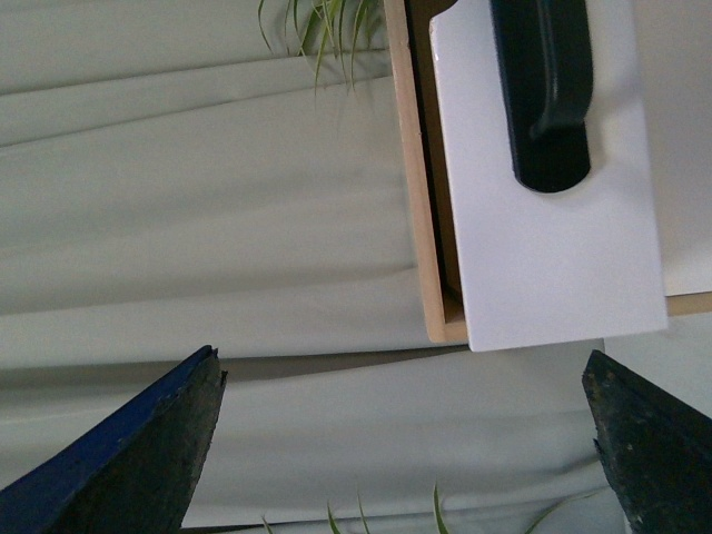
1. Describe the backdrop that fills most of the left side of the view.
Pale, wrinkled fabric
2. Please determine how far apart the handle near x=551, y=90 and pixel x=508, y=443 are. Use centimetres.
As the crow flies, the handle near x=551, y=90 to pixel x=508, y=443 is 48.3 cm.
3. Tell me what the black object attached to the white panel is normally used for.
Pulling a drawer or door open
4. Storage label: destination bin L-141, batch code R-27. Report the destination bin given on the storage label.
The destination bin is L-141.
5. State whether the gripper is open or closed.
Open
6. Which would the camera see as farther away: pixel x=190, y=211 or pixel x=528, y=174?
Comparing how far pixel x=190, y=211 and pixel x=528, y=174 are from the camera, the farther is pixel x=190, y=211.
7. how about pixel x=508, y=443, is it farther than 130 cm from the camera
No
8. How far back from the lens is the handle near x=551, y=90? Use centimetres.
The depth at the handle near x=551, y=90 is 14.7 cm.
